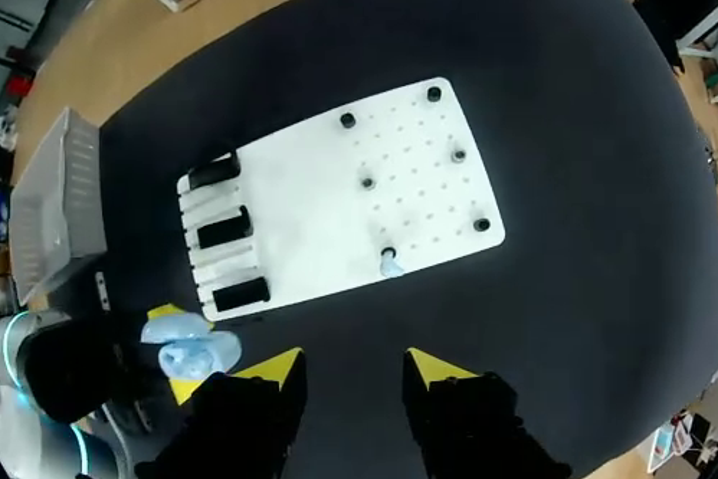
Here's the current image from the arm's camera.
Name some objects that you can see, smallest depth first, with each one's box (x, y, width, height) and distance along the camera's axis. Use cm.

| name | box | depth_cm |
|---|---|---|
| light blue plastic part | [141, 312, 71, 32] | 13.5 |
| light blue plastic part | [158, 331, 84, 49] | 14.1 |
| white pegboard | [178, 78, 327, 243] | 25.2 |

